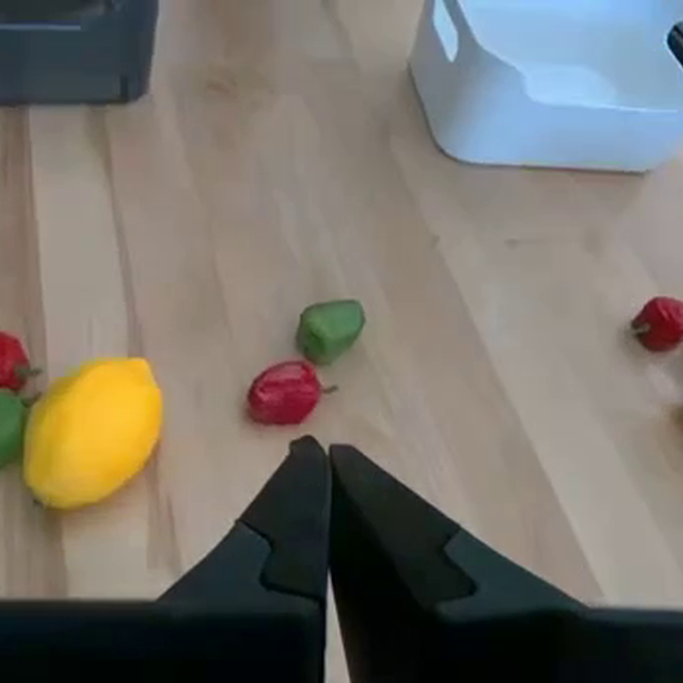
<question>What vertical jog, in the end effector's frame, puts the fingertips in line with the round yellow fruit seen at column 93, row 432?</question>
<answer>The gripper should go 5.9 centimetres down.</answer>
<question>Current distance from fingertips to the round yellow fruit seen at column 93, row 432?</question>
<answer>That's about 16.1 centimetres.</answer>
